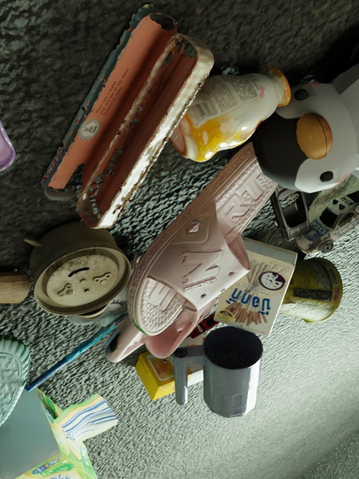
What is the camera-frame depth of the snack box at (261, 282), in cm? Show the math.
Edge pixels: (273, 245), (241, 328)
Actual span parallel to the image plane ≈ 11.7 cm
Span in pixels = √((273 - 241)² + (328 - 245)²) = 89 px
Focal length ≈ 610 px
Distance = focal length × actual span / span in pixels = 610 × 11.7 / 89 = 80.2 cm
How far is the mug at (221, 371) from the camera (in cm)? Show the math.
Edge pixels: (172, 355), (262, 355)
Actual span parallel to the image plane ≈ 12.7 cm
Span in pixels = 262 - 172 = 90 px
Distance = focal length × actual span / span in pixels = 610 × 12.7 / 90 = 86.1 cm
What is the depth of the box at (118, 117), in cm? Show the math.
Edge pixels: (173, 18), (60, 200)
Actual span parallel to the image plane ≈ 17.0 cm
Span in pixels = √((173 - 60)² + (200 - 18)²) = 214 px
Distance = focal length × actual span / span in pixels = 610 × 17.0 / 214 = 48.5 cm
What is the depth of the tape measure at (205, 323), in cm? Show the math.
Edge pixels: (188, 335), (214, 317)
Actual span parallel to the image plane ≈ 4.5 cm
Span in pixels = √((214 - 188)² + (335 - 317)²) = 32 px
Distance = focal length × actual span / span in pixels = 610 × 4.5 / 32 = 85.8 cm
